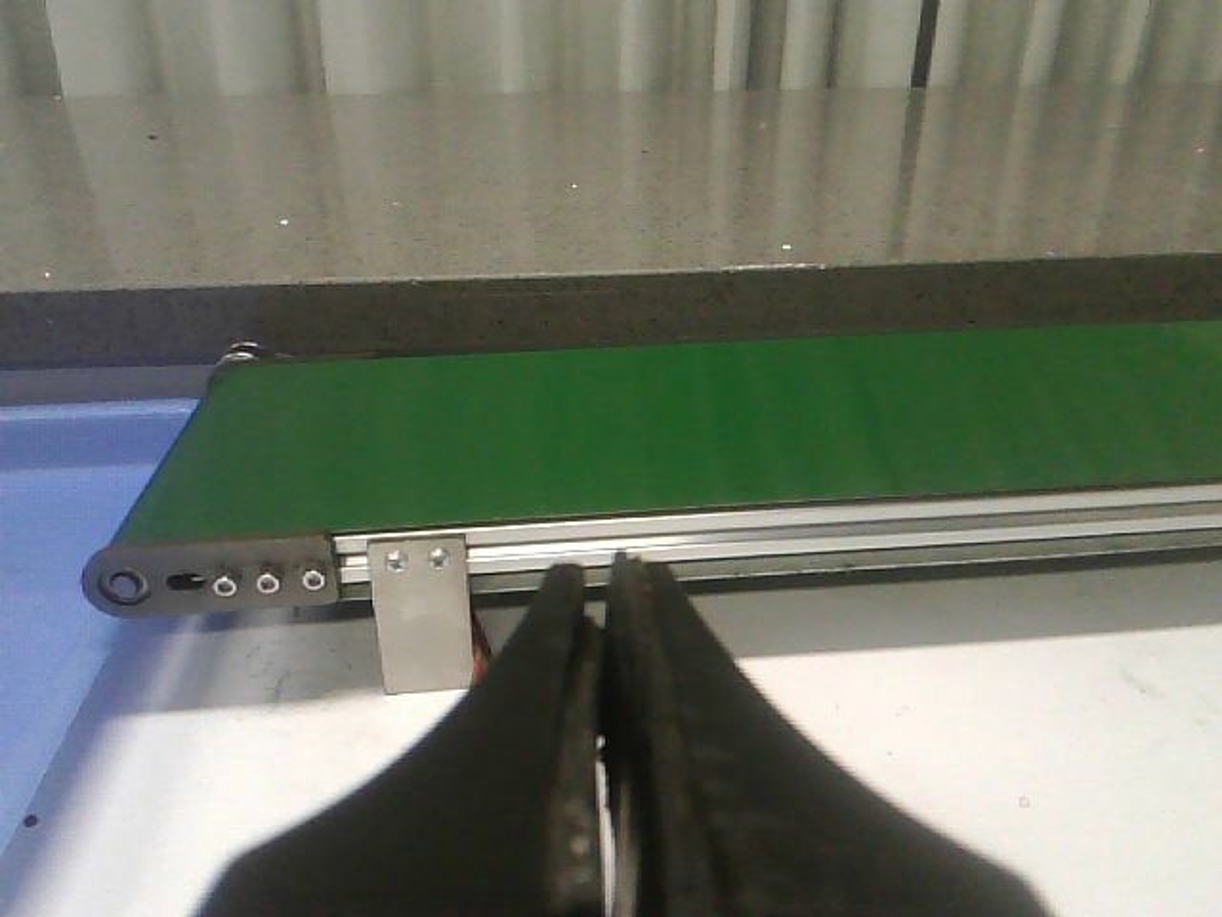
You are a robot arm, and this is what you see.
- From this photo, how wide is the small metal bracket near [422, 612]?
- 3.4 cm
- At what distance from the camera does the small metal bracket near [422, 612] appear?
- Estimated at 33.8 cm.
